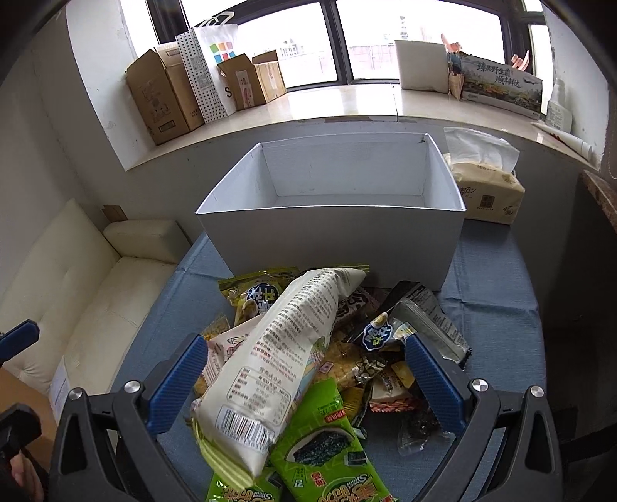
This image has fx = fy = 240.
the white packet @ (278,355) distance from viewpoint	0.13 m
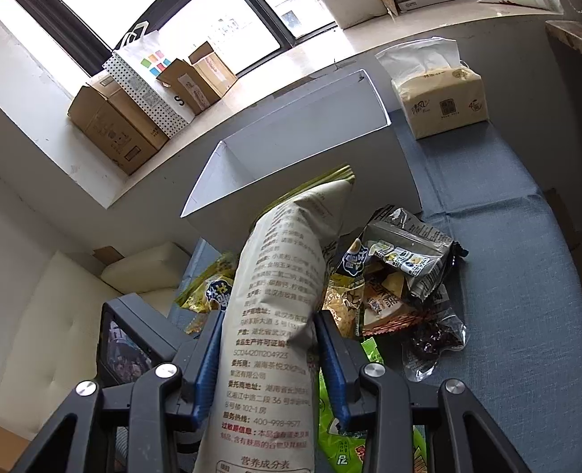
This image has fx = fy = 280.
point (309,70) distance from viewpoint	0.47 m
